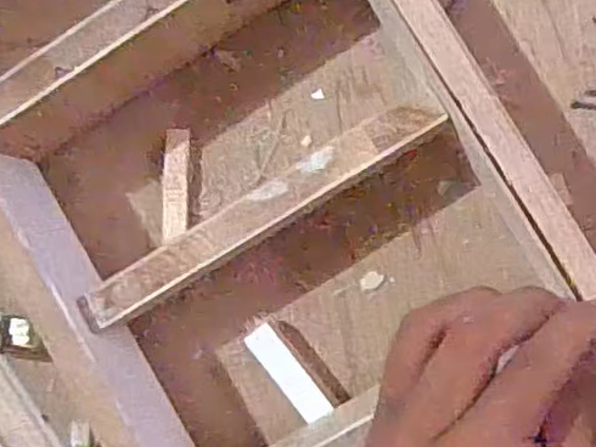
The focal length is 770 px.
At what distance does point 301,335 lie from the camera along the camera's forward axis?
381mm

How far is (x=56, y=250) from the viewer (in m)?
0.352

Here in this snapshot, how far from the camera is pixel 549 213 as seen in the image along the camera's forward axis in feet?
0.995

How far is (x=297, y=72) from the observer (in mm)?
373

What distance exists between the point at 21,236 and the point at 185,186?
0.268ft

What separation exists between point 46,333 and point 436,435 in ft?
0.577

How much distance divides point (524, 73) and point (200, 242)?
0.172m

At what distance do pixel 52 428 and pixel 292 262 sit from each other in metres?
0.134

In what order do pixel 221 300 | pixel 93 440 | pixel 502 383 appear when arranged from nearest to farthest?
pixel 502 383 → pixel 93 440 → pixel 221 300

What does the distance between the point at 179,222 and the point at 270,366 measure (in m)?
0.083

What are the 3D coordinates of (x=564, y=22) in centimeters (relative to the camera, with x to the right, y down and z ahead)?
(12.5, -9.4, 35.8)

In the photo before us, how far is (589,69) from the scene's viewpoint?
358mm

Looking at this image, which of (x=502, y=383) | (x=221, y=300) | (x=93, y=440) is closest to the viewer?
(x=502, y=383)

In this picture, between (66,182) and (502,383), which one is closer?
(502,383)

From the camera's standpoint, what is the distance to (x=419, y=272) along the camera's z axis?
0.377 m

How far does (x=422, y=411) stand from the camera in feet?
0.890

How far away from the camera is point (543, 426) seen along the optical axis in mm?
265

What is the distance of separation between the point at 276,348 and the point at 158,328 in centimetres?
6.1

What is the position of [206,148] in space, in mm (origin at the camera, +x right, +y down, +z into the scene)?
(-45, -37, 379)

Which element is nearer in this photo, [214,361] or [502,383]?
[502,383]

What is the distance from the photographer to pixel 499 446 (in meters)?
0.257

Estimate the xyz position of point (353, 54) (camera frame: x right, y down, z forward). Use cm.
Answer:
(2.7, -8.2, 36.8)

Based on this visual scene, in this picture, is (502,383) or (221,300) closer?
(502,383)
